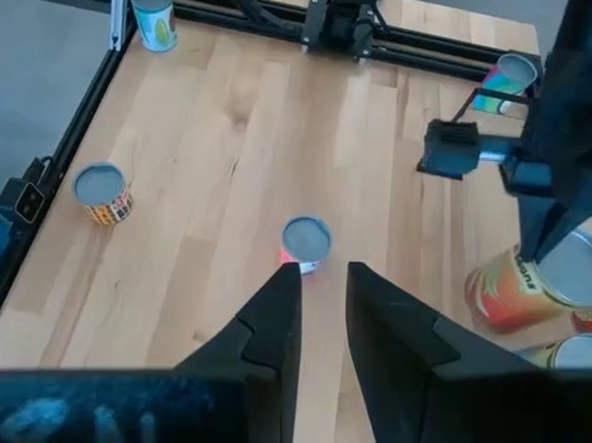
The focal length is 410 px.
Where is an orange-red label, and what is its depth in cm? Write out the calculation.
Pixel: (511, 302)
Edge pixels: (487, 266), (531, 324)
Apparent size = sqrt((531 - 487)^2 + (324 - 266)^2) = 73 px
Actual size ≈ 6.4 cm
Depth = focal length * actual size / apparent size = 410 * 6.4 / 73 = 35.9 cm
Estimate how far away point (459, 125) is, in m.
0.280
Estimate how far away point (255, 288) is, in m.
0.542
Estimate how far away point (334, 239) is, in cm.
58.5
